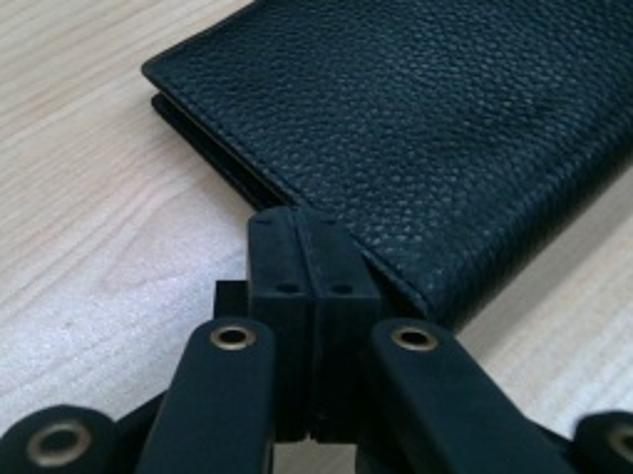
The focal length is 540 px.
Now find how far the wallet at pixel <507, 83> is from the spot at <259, 194>. (in cm) Digits only. -> 5.6
Is the spot at <562, 1> nearer the camera than the spot at <259, 194>, or is it the reverse? -> spot at <259, 194>
How far off is the spot at <453, 311> from whoever took this picture (cm)? Digits only. -> 9.3
From the camera, how far is the wallet at pixel <507, 83> (cm)? Digits only. -> 11.6
Please report the distance between the lens and the spot at <572, 313>. (in cm) Digits only. -> 12.0
What's the camera depth reading for the spot at <333, 31> (cm)? Digits only. -> 13.9
Distance from camera: which is greater, the spot at <175, 301> or the spot at <145, 132>? -> spot at <145, 132>
